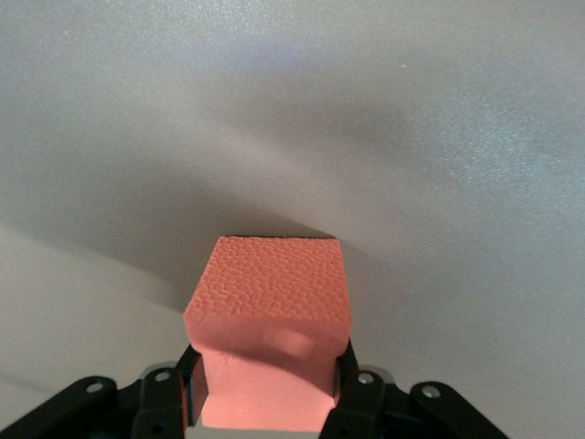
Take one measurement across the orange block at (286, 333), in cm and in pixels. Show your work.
Real span ~ 5.8 cm
Endpoints: (188, 331), (349, 335)
Span in pixels = sqrt((349 - 188)**2 + (335 - 331)**2) = 161 px
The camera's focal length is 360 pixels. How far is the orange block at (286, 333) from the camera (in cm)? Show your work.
Depth = focal length * real span / span in pixels = 360 * 5.8 / 161 = 13.0 cm
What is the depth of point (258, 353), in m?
0.130
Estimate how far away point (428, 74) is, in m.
0.142
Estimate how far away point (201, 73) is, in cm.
14.5
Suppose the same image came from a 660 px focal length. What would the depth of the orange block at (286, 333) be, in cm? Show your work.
Depth = focal length * real span / span in pixels = 660 * 5.8 / 161 = 23.8 cm
